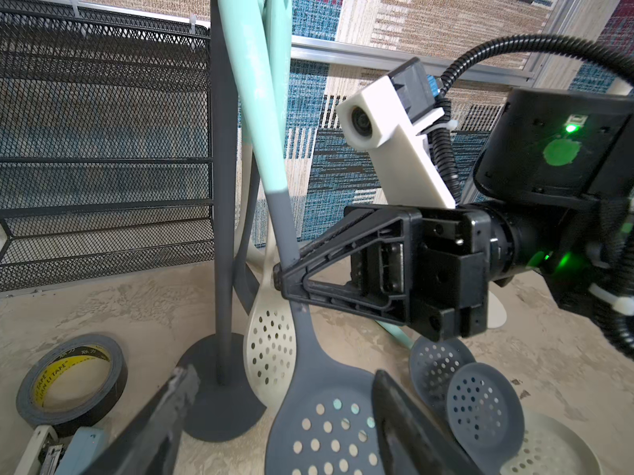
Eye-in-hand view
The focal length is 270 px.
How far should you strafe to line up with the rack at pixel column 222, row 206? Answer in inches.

2.0 in left to line up with the rack at pixel column 222, row 206.

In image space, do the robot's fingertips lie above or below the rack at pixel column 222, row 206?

In the photo, the robot's fingertips are below the rack at pixel column 222, row 206.

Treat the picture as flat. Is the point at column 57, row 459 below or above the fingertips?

In the picture, the point at column 57, row 459 is below the fingertips.

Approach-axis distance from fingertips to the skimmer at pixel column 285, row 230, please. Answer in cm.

About 7.3 cm, forward only.

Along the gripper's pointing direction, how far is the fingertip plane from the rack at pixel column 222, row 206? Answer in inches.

Estimated 5.7 in.

